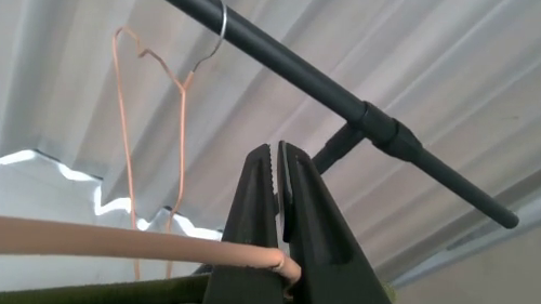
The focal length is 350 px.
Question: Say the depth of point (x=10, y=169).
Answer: Around 3.9 feet

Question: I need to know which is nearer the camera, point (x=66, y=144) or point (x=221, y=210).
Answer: Point (x=66, y=144)

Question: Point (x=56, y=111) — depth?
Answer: Around 3.9 feet

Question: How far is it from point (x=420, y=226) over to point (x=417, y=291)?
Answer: Around 1.0 feet

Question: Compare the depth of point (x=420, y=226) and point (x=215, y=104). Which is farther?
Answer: Point (x=420, y=226)

